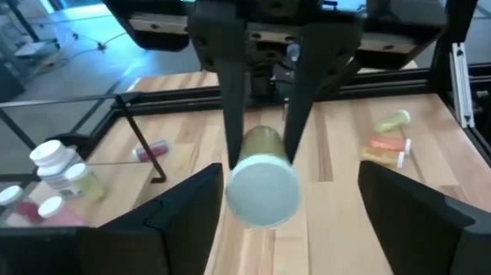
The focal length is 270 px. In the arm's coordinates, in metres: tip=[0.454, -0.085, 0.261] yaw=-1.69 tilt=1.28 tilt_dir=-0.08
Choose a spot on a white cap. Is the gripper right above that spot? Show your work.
White cap: pixel (264, 184)
Going straight down, the gripper lands at: (290, 174)
Offset right in the picture ≈ -0.009 m
Offset up in the picture ≈ -0.013 m
Picture right, in the arm's axes = (cos(yaw), sin(yaw)) = (cos(-1.69), sin(-1.69)) = (-0.119, -0.993)
Picture up, in the arm's axes = (-sin(yaw), cos(yaw)) = (0.993, -0.119)
Move = offset right × picture right + offset up × picture up = -0.009 × (-0.119, -0.993) + (-0.013) × (0.993, -0.119) = (-0.012, 0.010) m
New position = tip + move = (0.454, -0.085) + (-0.012, 0.010) = (0.442, -0.075) m
Length of the move = √((-0.012)² + 0.010²) = 0.016 m
Lined up (within 0.02 m)? 0.016 < 0.02, so yes
